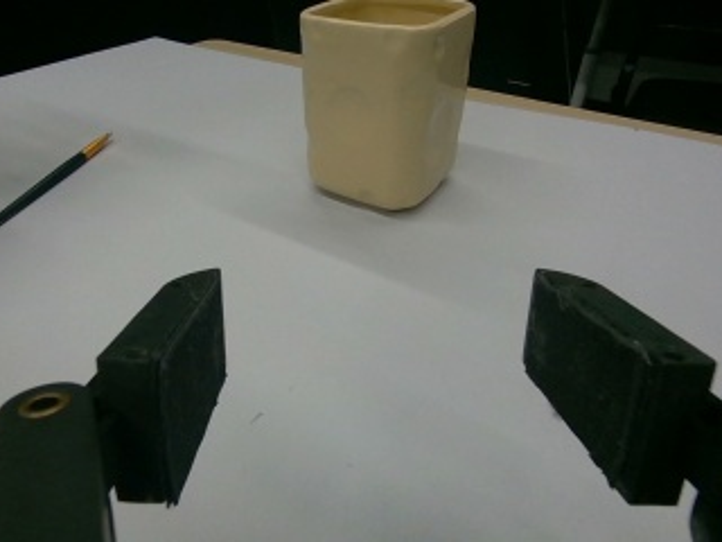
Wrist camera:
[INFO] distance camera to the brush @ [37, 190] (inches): 12.8
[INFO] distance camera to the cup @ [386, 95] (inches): 10.4
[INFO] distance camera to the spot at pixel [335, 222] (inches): 12.1
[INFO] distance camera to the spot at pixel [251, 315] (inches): 9.5
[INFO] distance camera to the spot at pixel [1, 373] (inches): 8.2
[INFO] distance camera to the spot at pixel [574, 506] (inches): 6.7
